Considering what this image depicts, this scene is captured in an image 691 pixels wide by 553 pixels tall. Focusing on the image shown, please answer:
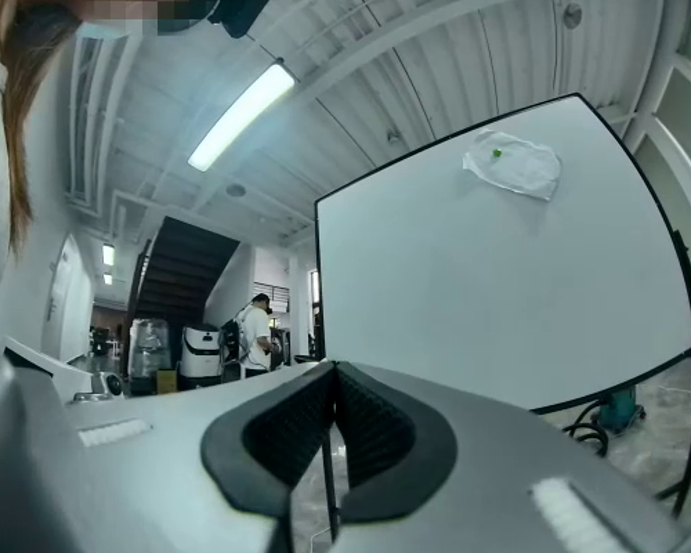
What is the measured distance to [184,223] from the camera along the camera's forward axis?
233.9 centimetres

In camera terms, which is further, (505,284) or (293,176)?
(293,176)

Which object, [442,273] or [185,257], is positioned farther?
[185,257]

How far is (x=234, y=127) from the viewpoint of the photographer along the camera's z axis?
111.1cm

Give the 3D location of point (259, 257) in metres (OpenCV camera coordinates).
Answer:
(-1.409, -0.295, 3.222)

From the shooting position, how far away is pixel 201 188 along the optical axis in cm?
198.6

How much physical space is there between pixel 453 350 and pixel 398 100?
6.008 ft

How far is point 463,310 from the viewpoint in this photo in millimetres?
488

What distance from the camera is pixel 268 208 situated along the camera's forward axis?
2.606 metres

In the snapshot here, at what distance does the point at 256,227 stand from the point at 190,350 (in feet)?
6.693

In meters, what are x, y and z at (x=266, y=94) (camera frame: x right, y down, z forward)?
(-0.475, -1.090, 0.941)

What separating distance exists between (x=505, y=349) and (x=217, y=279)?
13.085 ft

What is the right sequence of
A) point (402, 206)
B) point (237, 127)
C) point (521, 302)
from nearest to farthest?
point (521, 302) < point (402, 206) < point (237, 127)

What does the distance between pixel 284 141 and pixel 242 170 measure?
0.590 metres

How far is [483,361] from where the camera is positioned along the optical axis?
17.30 inches

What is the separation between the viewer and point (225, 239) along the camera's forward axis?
2.929 metres

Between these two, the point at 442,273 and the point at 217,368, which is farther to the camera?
the point at 217,368

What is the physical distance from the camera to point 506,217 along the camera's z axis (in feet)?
1.504

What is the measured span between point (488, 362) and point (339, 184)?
2.330 meters

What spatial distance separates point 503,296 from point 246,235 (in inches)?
119.78

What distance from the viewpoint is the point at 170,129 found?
121.5 cm

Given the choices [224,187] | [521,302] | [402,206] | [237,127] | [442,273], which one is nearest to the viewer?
[521,302]

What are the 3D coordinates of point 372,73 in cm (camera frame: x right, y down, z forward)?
(21.1, -146.4, 111.9)
